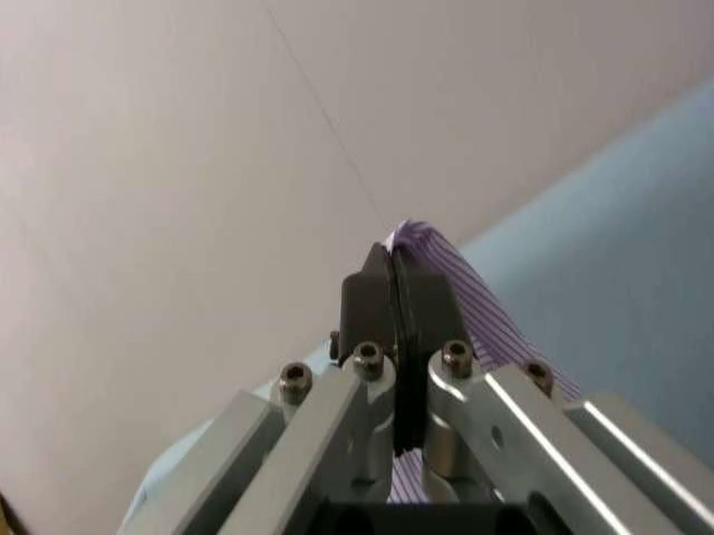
Length of the straight line joining the surface at column 64, row 242 and the surface at column 22, row 83?
36.2 cm.

What's the 3D distance the surface at column 28, row 136 to the surface at column 146, row 436?
84.9 cm.

Tell me the distance from the camera to the surface at column 22, row 83.
95.3 cm.

Please tell me the depth of the surface at column 28, row 136 as seen from the camera.
102.4 cm.

Can you measure the surface at column 99, row 91 to the surface at column 25, row 44?
25.2 cm.

